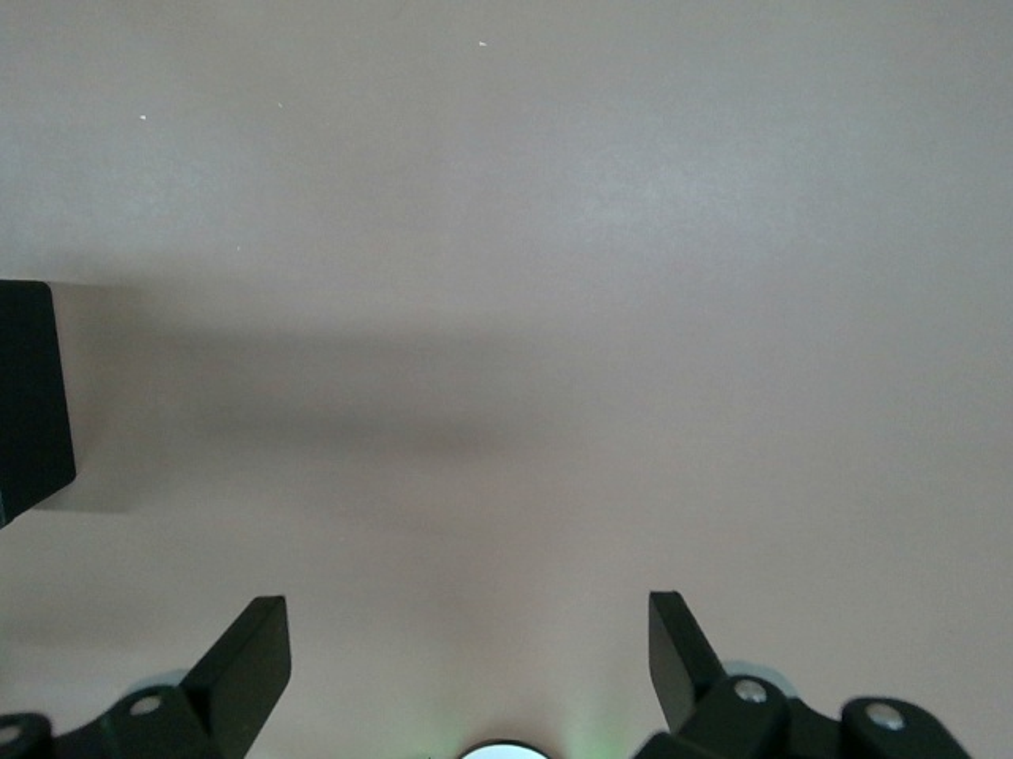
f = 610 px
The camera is 60 centimeters above the table.
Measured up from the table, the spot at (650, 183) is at 0 centimeters.
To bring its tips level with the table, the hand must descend 45 centimeters.
